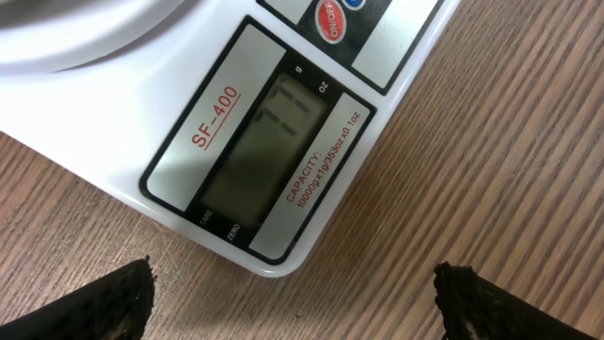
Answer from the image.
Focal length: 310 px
1. Is the point at (332, 263) nearer to the camera than the point at (497, 321), or the other way round?
Options: the point at (332, 263) | the point at (497, 321)
the point at (497, 321)
2. Work out how far the point at (470, 176) is from the camera's viewpoint.
Options: 0.242 meters | 0.074 meters | 0.134 meters | 0.437 meters
0.134 meters
3. Looking at this photo, what's the depth of the point at (564, 46)?
Options: 0.065 meters | 0.045 meters | 0.095 meters | 0.138 meters
0.138 meters
4. Is it the point at (351, 207) or the point at (142, 118) that's closer to the camera?
Options: the point at (142, 118) | the point at (351, 207)
the point at (142, 118)
5. Work out how far the point at (280, 212) is from the camera's viewpoint.
Options: 0.075 meters | 0.108 meters
0.108 meters
